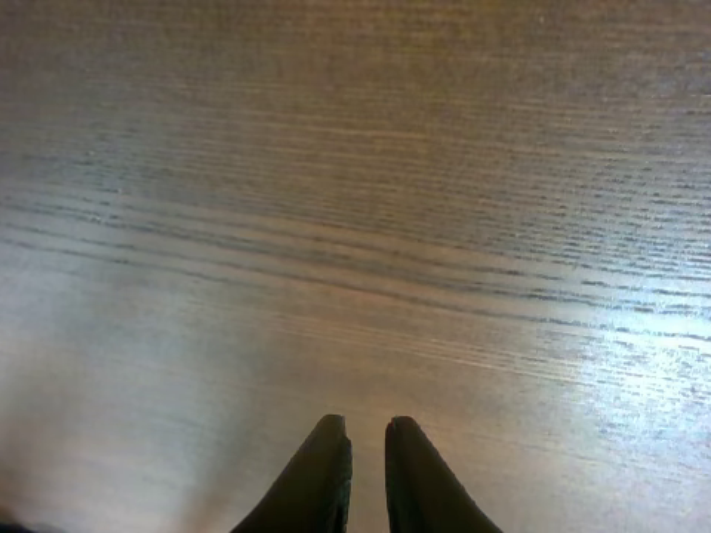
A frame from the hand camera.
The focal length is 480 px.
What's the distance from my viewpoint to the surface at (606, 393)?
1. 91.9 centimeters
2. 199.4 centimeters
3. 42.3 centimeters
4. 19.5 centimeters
4. 19.5 centimeters
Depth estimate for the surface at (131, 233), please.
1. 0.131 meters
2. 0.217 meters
2. 0.217 meters
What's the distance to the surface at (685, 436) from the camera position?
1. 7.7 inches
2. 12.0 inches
1. 7.7 inches
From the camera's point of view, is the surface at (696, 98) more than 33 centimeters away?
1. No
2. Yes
1. No
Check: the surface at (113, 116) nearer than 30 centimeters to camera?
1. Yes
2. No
1. Yes
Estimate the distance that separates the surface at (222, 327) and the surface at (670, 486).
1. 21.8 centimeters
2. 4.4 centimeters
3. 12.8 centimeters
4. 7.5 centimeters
1. 21.8 centimeters
